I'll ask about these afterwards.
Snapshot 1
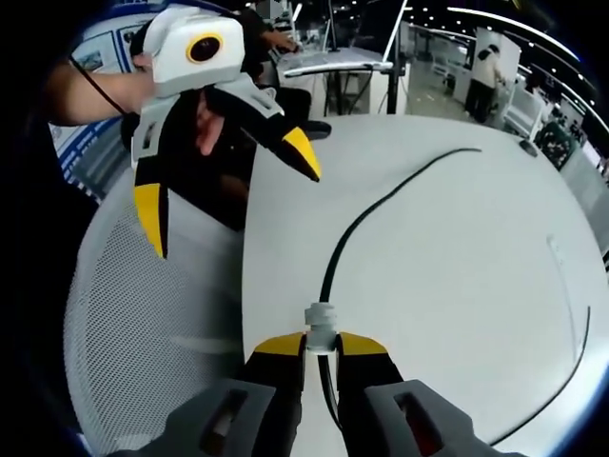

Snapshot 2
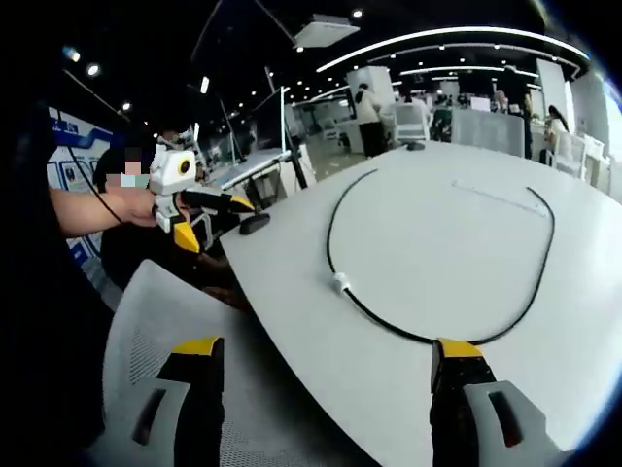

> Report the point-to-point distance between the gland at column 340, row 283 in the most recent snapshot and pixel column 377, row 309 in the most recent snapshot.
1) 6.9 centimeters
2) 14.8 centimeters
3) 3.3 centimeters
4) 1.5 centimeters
1)
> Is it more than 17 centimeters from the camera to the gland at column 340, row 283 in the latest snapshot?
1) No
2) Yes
2)
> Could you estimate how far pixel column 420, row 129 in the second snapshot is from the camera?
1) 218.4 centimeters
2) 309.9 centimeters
1)
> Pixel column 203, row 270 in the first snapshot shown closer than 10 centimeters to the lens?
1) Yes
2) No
2)
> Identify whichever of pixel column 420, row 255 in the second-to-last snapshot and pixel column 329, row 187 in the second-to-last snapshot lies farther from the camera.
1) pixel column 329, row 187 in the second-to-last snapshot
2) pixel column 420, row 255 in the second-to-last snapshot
1)
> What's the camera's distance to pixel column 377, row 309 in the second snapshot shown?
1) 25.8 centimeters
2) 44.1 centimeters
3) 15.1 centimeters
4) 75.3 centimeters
1)
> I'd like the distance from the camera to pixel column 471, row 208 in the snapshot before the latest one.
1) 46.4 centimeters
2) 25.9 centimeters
2)
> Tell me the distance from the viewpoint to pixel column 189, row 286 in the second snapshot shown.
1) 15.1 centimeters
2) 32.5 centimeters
2)
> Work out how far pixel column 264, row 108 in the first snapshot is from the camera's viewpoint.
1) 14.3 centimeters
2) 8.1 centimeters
1)
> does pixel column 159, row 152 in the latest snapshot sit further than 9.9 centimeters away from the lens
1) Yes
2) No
1)
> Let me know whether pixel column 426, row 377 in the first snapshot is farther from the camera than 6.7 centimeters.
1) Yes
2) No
1)
